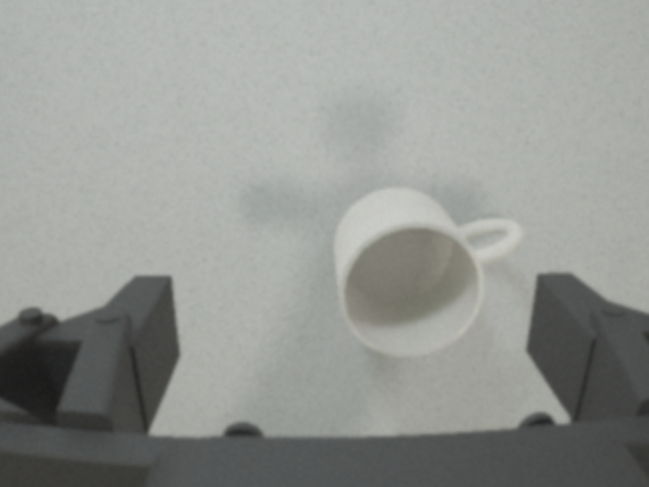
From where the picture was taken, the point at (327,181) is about 387 mm away.
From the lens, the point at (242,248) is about 401 mm away.
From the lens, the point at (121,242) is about 398 mm away.
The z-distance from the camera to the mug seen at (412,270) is 405 mm.
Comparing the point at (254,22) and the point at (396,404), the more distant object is the point at (396,404).
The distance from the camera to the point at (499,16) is 351 mm.
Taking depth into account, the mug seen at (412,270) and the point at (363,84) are 132 mm apart.
